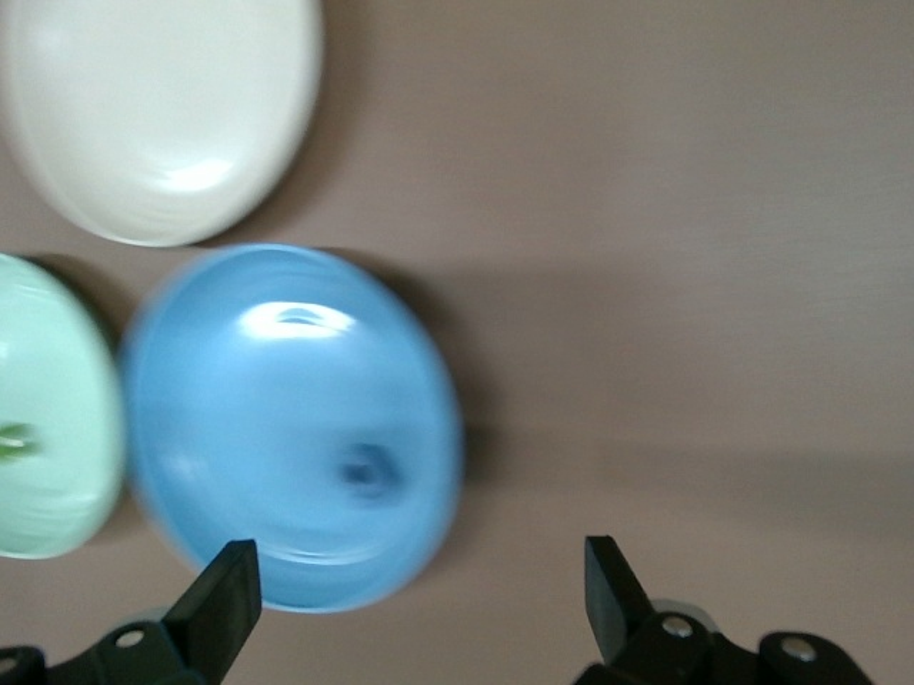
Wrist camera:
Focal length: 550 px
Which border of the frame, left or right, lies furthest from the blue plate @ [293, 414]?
right
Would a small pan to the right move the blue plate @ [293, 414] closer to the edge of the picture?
yes
